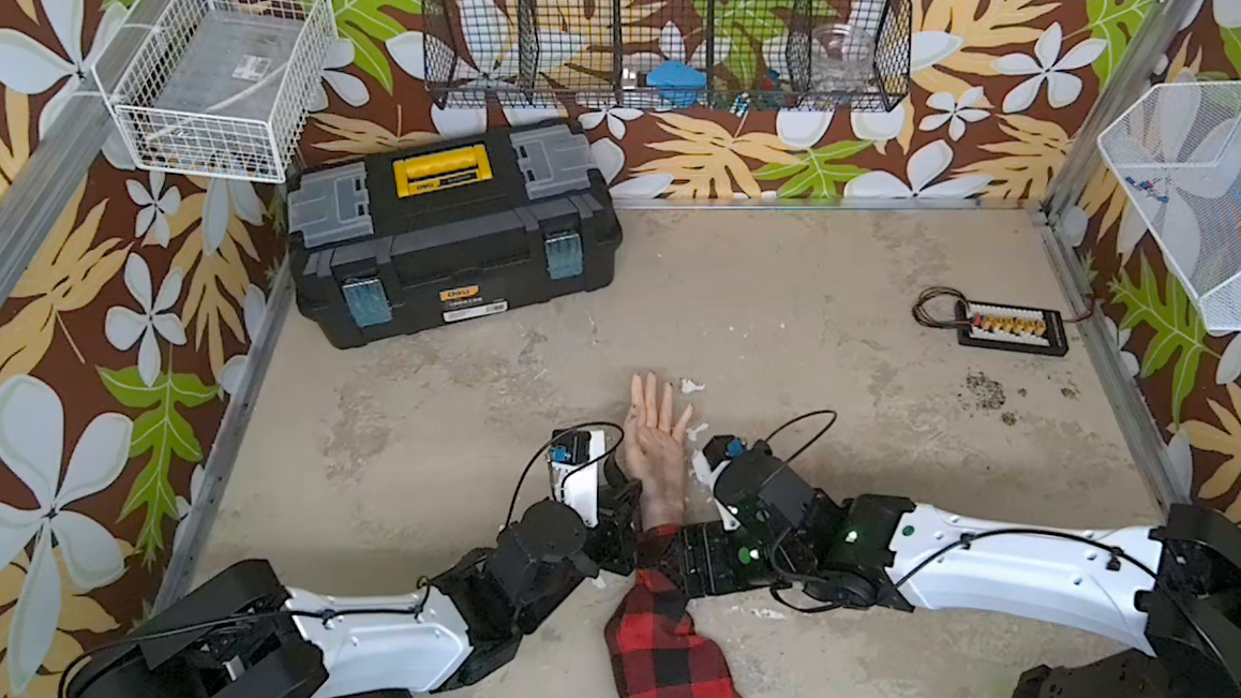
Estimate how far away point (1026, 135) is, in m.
1.18
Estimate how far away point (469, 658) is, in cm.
62.5
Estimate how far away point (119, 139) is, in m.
0.78
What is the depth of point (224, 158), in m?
0.80
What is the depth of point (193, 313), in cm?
96.9
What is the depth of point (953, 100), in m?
1.12
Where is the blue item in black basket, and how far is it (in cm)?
(679, 85), 95.8 cm
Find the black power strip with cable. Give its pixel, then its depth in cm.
(1013, 328), 107.0 cm
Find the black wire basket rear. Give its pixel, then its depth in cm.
(574, 23), 99.2 cm
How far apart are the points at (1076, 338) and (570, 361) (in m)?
0.70
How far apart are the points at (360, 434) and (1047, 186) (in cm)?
108.9
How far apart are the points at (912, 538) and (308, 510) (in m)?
0.69
